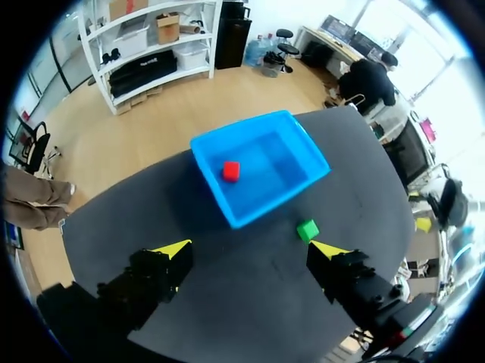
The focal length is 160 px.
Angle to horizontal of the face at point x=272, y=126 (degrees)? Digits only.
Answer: 87
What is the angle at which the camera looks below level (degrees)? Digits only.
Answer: 67
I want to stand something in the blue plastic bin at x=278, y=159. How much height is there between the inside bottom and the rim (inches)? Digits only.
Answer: 3
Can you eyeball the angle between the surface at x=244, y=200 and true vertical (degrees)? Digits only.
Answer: 89
